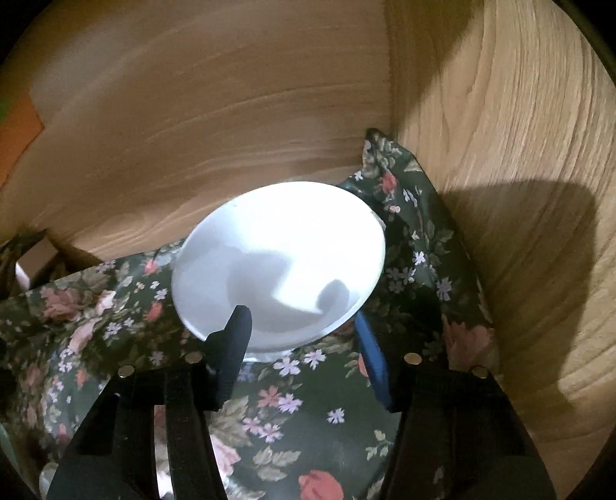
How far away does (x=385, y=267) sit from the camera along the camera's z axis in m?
0.181

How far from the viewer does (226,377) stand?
0.075 m

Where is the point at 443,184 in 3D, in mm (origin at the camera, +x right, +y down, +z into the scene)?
(88, -44, 125)

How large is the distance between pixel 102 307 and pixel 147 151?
0.612 feet

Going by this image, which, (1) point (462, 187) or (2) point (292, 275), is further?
(2) point (292, 275)

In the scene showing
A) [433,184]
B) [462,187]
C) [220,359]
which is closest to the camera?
[220,359]

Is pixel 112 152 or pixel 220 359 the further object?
pixel 112 152

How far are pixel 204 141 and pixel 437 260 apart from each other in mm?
188

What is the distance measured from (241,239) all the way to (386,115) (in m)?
0.163

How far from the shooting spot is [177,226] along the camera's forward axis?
22.5 cm

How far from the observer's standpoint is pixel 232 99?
0.145 m

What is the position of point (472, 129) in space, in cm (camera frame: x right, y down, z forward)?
(8.4, -6.2, 8.2)

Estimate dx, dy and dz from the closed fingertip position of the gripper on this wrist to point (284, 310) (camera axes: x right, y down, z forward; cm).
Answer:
(-1.4, 0.4, 4.2)

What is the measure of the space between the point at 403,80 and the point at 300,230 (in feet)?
0.471

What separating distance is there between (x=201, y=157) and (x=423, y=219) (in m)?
0.176

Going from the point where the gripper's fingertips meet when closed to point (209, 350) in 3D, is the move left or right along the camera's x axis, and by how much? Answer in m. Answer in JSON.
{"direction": "left", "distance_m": 0.035}

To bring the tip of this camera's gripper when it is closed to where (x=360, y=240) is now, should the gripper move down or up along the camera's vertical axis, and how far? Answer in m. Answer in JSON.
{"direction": "up", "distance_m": 0.046}

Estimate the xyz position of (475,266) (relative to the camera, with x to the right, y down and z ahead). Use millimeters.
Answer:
(99, 7, 109)

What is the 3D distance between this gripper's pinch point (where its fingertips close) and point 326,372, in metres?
0.039

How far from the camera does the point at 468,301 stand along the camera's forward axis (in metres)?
0.096

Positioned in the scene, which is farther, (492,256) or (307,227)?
(307,227)

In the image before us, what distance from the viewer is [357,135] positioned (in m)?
0.181

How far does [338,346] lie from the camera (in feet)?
0.471

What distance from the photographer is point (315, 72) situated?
0.447ft

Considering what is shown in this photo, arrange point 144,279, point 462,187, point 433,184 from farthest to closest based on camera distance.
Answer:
point 144,279 > point 433,184 > point 462,187

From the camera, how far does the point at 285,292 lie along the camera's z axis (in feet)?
0.590

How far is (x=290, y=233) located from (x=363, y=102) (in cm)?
12.6
